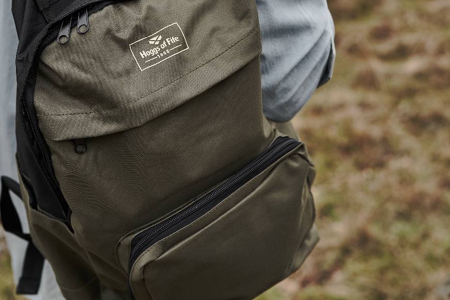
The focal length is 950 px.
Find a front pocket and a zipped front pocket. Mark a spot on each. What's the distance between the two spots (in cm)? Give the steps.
Front pocket: at (135, 48), depth ≈ 90.1 cm
Zipped front pocket: at (225, 238), depth ≈ 98.3 cm
Offset across the image ≈ 21.5 cm
Depth offset = 98.3 - 90.1 = 8.2 cm
Distance = √(offset across the image² + depth offset²) = √(21.5² + 8.2²) = 23.0 cm
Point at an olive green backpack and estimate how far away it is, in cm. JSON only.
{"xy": [149, 89], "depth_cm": 89.9}
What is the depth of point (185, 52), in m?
0.92
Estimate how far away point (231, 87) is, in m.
0.94
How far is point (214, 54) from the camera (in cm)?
92.5
